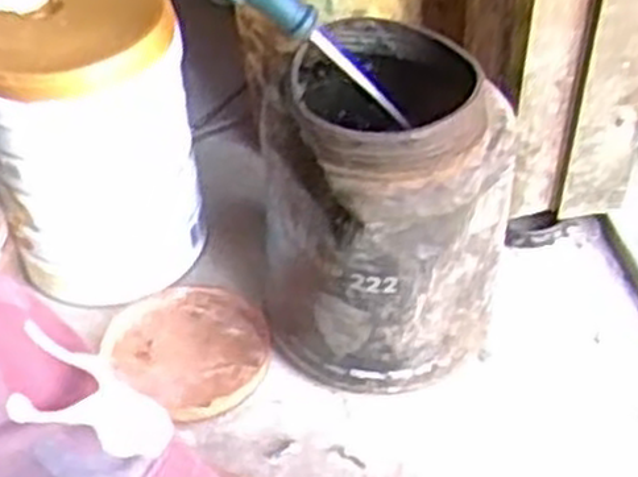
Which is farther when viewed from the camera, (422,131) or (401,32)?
(401,32)

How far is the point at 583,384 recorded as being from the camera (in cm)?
59.4

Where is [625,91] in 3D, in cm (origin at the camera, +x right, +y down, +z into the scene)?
(17.1, -8.2, 59.0)

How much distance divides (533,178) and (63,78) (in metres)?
0.29

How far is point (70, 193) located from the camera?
1.998ft

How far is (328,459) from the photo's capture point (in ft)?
1.85

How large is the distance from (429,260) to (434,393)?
0.350ft

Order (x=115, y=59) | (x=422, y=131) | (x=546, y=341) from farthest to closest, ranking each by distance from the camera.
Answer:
(x=546, y=341) → (x=115, y=59) → (x=422, y=131)

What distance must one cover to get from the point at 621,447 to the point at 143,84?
0.33m

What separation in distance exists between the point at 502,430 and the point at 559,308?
9.1cm

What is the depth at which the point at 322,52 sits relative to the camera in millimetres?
561

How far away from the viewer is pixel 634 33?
1.836 ft

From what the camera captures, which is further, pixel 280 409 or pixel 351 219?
pixel 280 409

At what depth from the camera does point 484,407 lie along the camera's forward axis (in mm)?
589

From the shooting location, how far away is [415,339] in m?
0.56

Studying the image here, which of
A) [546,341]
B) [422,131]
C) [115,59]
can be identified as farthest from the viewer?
[546,341]

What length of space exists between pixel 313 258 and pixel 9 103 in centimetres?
18.3

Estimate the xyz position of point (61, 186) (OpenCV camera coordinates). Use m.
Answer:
(-0.151, -0.031, 0.603)

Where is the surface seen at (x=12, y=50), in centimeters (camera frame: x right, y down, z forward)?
(-16.9, -10.4, 56.8)

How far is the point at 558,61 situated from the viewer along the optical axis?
57.6cm

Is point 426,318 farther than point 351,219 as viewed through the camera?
Yes

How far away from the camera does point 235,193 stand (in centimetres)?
72.4

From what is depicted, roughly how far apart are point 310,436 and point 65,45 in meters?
0.25
